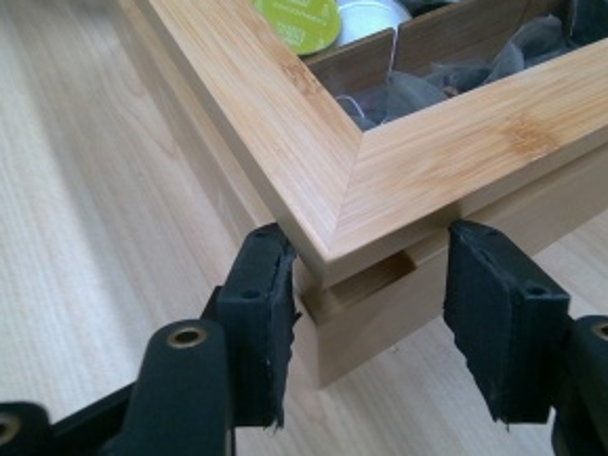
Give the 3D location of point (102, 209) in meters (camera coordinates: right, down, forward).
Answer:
(-0.092, -0.009, 0.214)

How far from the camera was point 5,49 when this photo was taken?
272 mm

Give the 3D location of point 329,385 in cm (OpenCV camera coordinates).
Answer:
(1.0, 5.9, 17.0)

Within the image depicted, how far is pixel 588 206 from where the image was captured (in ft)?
0.592

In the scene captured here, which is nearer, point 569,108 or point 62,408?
point 569,108

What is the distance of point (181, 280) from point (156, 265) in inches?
0.53

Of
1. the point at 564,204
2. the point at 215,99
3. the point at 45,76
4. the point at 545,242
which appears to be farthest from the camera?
the point at 45,76

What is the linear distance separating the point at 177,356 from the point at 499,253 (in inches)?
2.18

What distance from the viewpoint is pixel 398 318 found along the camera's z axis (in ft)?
0.474

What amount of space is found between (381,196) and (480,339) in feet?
0.102

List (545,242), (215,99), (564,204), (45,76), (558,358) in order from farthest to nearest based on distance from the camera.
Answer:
(45,76) > (545,242) > (564,204) > (215,99) > (558,358)

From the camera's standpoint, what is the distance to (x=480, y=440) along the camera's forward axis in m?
0.159

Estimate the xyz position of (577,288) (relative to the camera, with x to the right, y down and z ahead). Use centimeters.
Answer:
(11.6, 2.6, 18.6)

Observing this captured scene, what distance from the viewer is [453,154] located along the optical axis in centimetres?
9.0

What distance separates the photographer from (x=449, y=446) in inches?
6.24

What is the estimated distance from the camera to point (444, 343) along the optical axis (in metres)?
0.176

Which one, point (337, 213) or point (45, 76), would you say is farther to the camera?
point (45, 76)

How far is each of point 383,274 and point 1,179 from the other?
8.15 inches

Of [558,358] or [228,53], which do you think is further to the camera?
[228,53]

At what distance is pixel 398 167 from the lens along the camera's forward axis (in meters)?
0.089

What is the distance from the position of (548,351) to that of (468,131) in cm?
4.6

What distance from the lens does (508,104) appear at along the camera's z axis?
3.85 inches

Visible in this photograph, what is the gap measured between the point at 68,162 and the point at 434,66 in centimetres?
17.6
